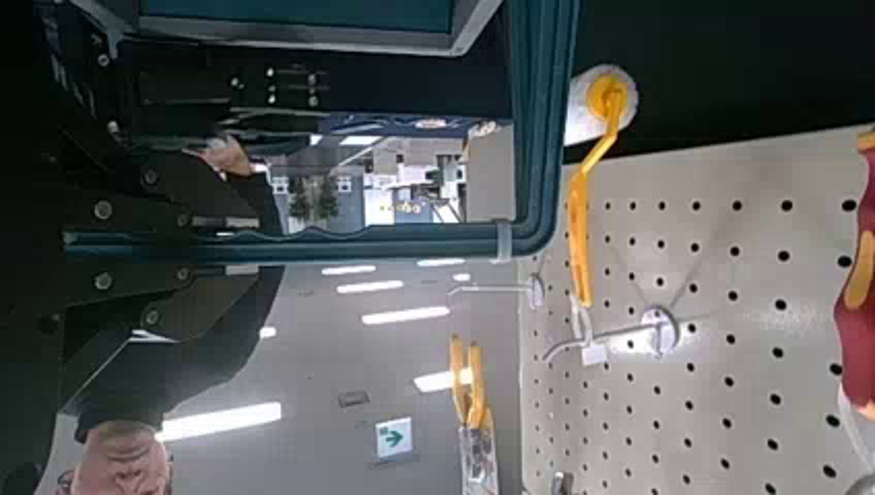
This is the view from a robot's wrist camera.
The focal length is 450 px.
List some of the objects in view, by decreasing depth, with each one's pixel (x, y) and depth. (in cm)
fluorescent ceiling light: [199, 425], 313.5 cm
metal pegboard hook: [659, 320], 33.7 cm
white pegboard: [750, 246], 27.2 cm

